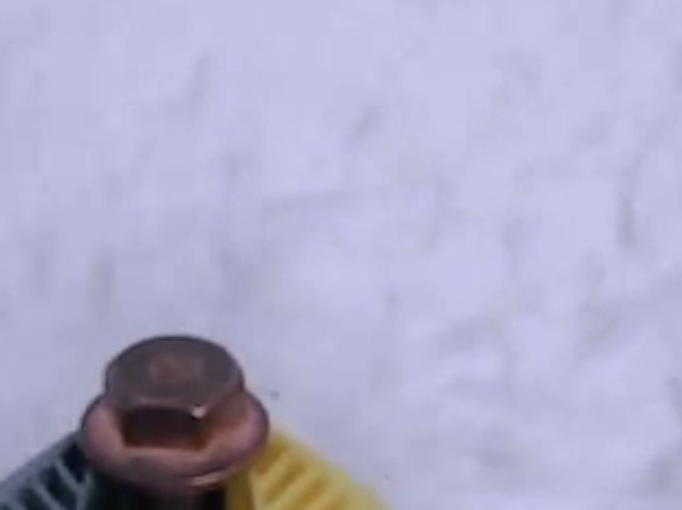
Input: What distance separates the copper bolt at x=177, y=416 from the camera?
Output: From where the picture was taken, the copper bolt at x=177, y=416 is about 4.3 in away.
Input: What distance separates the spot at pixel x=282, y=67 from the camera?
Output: From where the picture was taken, the spot at pixel x=282, y=67 is about 7.6 in away.
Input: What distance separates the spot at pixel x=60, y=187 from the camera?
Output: From where the picture was taken, the spot at pixel x=60, y=187 is about 7.6 in away.
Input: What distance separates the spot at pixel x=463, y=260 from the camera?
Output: From where the picture was taken, the spot at pixel x=463, y=260 is about 8.2 in away.
